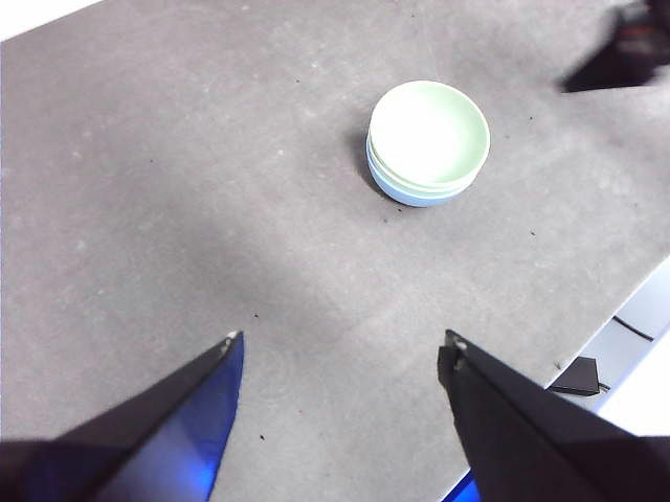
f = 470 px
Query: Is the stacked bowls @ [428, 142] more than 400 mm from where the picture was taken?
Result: yes
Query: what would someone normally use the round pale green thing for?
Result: holding food
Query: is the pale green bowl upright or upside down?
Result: upright and empty
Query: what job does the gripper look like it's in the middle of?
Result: it seems to be stacking bowls or moving a stack of them on a grey surface.
